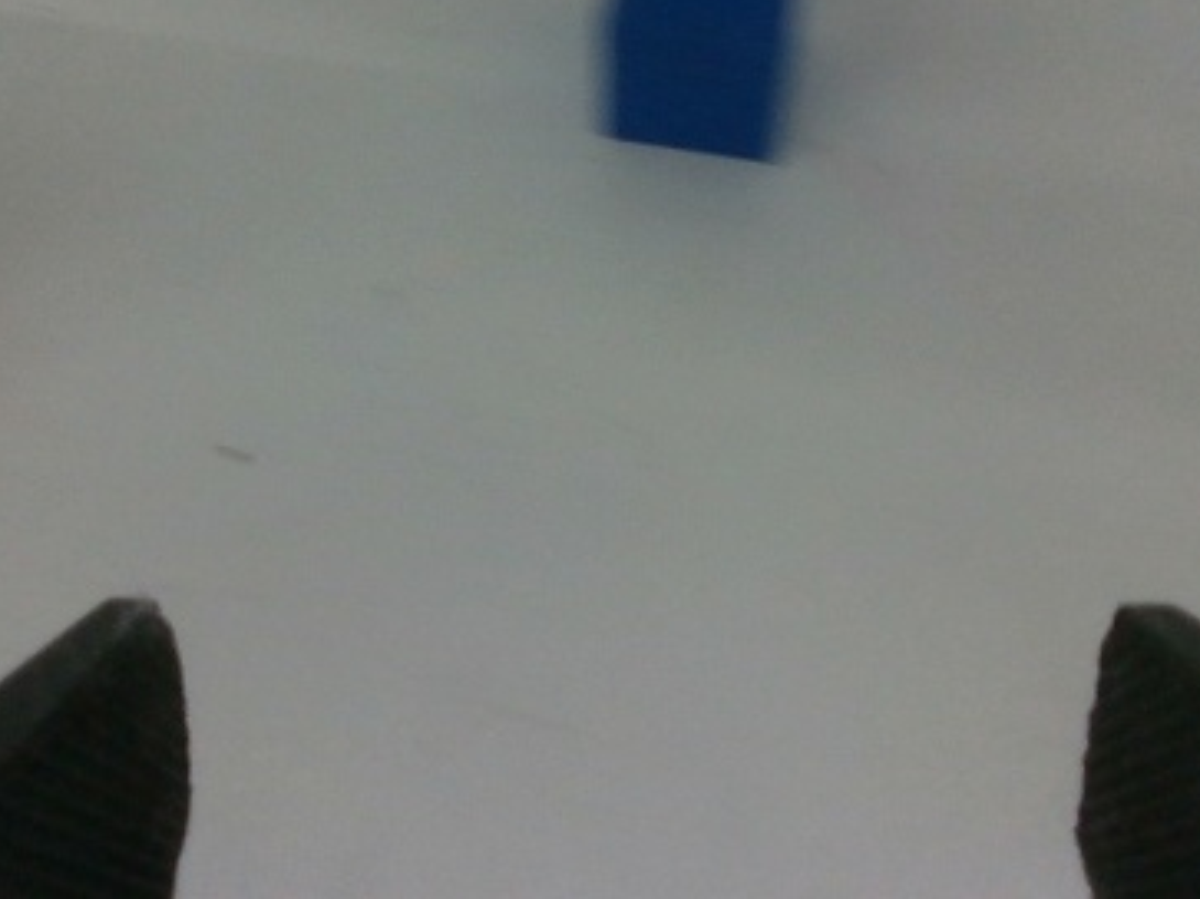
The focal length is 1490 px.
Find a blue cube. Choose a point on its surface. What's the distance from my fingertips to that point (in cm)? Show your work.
Where the fingertips would meet: pixel (632, 714), depth: about 11.9 cm
Blue cube: pixel (699, 24), depth: about 38.8 cm
Forward = object depth - fingertip depth = 38.8 - 11.9 = 26.9 cm
Right of the fingertips: about 3.4 cm
Down from the fingertips: about -10.7 cm
Straight-line distance = sqrt(forward^2 + right^2 + down^2) = sqrt(26.9^2 + 3.4^2 + (-10.7)^2) = 29.1 cm
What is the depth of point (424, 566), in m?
0.363
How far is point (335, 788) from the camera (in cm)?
33.7
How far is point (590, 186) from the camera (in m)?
0.423
